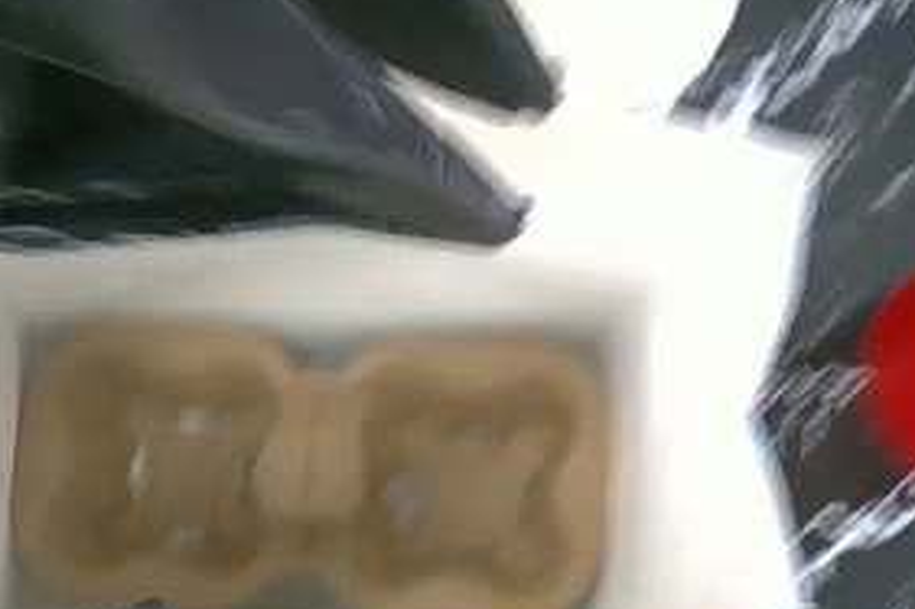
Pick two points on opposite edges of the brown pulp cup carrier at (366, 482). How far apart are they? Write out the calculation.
True span ≈ 21.3 cm
Edge pixels: (18, 465), (607, 494)
Apparent span = √((607 − 18)² + (494 − 465)²) = 590 px
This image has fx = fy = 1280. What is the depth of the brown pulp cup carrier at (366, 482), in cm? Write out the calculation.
Depth = focal length × true span / apparent span = 1280 × 21.3 / 590 = 46.2 cm
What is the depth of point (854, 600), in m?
0.57
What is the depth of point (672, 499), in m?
0.36
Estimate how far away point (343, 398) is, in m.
0.47
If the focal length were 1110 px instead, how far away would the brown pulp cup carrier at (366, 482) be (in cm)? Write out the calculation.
Depth = focal length × true span / apparent span = 1110 × 21.3 / 590 = 40.1 cm
